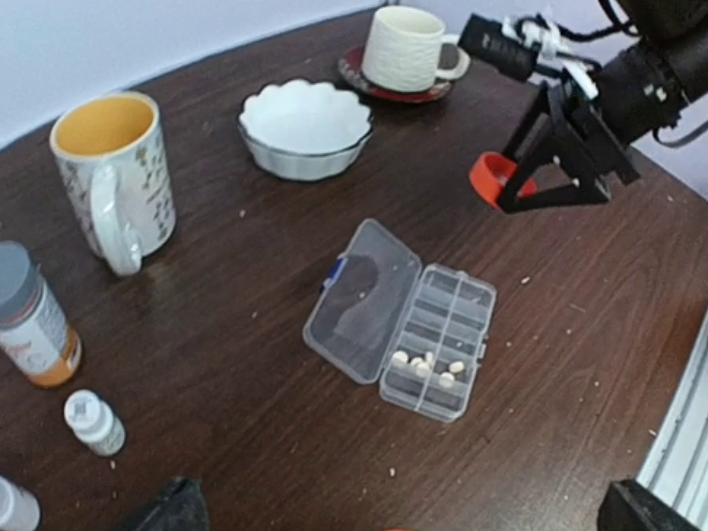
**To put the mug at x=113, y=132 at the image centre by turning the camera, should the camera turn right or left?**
Left

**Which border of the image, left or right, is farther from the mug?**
Right

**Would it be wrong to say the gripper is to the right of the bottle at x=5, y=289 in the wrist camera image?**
No

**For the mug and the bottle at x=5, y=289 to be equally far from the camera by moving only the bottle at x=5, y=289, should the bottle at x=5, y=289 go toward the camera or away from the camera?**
Away from the camera

